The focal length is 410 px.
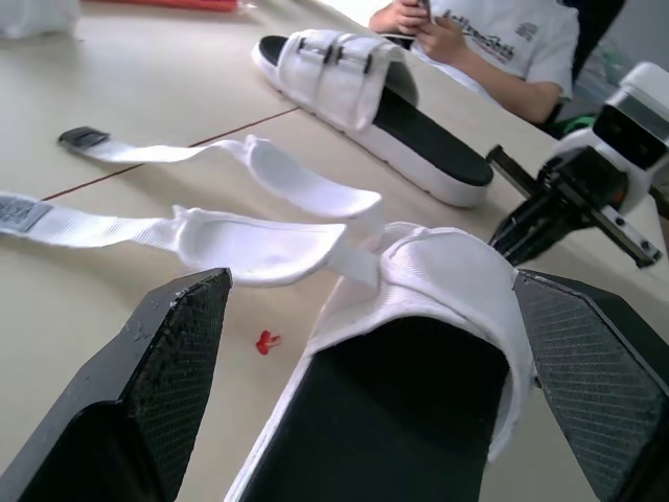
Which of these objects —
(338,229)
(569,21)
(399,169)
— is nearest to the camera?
(338,229)

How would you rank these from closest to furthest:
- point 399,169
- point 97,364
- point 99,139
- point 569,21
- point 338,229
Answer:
point 97,364, point 338,229, point 99,139, point 399,169, point 569,21

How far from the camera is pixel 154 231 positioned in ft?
0.607

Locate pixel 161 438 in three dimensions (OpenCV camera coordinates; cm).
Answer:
(-2.7, 2.9, 6.4)

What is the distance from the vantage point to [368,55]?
342 mm

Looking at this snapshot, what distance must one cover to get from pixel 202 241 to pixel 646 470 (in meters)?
0.149

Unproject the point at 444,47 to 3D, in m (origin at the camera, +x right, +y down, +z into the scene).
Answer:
(0.251, -0.470, 0.941)

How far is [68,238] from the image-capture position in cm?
18.3

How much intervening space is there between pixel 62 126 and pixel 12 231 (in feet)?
0.322

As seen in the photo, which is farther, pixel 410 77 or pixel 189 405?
pixel 410 77

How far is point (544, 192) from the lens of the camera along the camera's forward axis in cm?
26.6

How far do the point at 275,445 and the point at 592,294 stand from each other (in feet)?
0.386

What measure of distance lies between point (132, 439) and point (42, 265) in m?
0.153

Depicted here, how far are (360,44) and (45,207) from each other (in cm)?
27.1

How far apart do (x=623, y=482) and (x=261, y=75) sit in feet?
1.365

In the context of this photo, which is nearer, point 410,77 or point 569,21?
point 410,77

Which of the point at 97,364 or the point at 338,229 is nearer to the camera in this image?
the point at 97,364

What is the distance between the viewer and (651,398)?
5.9cm

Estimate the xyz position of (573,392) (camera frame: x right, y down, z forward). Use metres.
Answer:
(0.045, 0.027, 0.076)

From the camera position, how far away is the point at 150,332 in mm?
66

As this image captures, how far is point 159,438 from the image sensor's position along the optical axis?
0.208 feet

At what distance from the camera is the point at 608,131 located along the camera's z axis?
0.846ft

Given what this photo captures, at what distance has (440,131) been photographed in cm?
39.2
